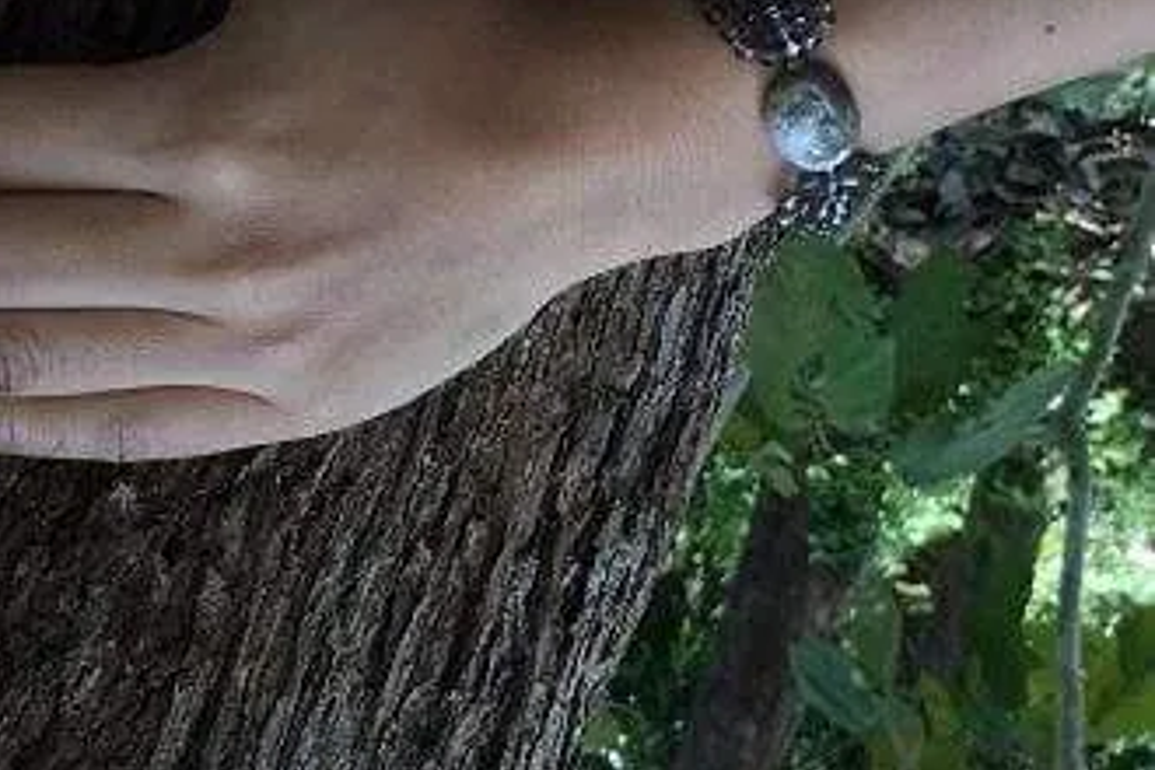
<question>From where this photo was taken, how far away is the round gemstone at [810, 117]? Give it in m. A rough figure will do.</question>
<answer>About 0.59 meters.</answer>
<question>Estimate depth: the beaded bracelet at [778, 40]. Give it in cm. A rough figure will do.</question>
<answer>About 58 centimeters.</answer>
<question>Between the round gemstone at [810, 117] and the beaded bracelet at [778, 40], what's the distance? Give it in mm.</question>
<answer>About 18 millimeters.</answer>
